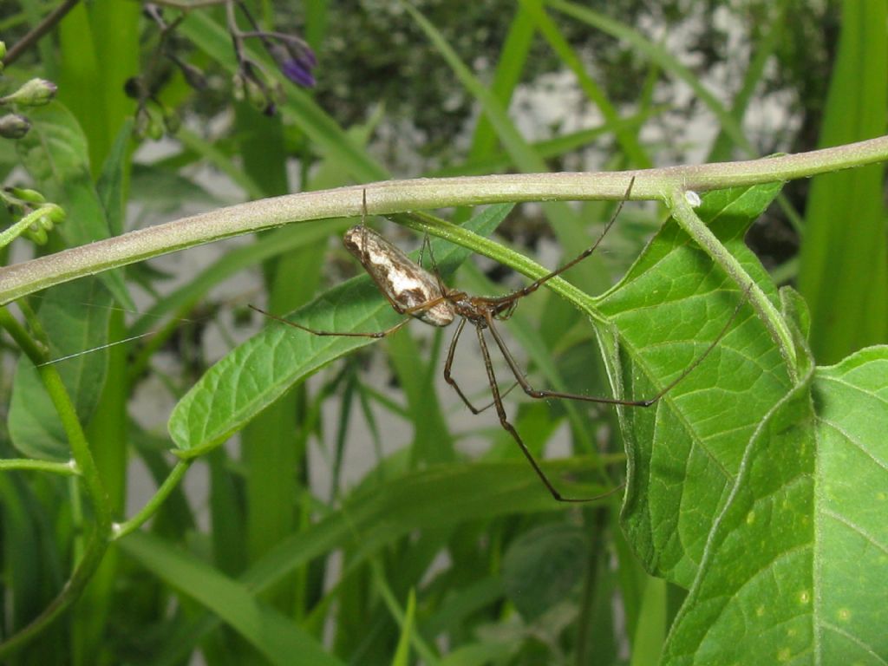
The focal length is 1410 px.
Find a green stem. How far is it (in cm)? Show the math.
Location: (737, 275)
Edges: (673, 190), (798, 378)
Apparent size = √((798 − 673)² + (378 − 190)²) = 226 px
Real size ≈ 1.3 cm
Depth = focal length × real size ÷ apparent size = 1410 × 1.3 ÷ 226 = 8.1 cm
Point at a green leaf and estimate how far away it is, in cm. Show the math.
Location: (705, 397)
Edges: (669, 578), (708, 194)
Apparent size = √((708 − 669)² + (578 − 194)²) = 386 px
Real size ≈ 2.4 cm
Depth = focal length × real size ÷ apparent size = 1410 × 2.4 ÷ 386 = 8.8 cm
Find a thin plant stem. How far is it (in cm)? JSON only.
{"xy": [153, 501], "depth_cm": 9.5}
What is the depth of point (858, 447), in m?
0.079
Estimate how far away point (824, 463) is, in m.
0.078
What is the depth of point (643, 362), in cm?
8.9
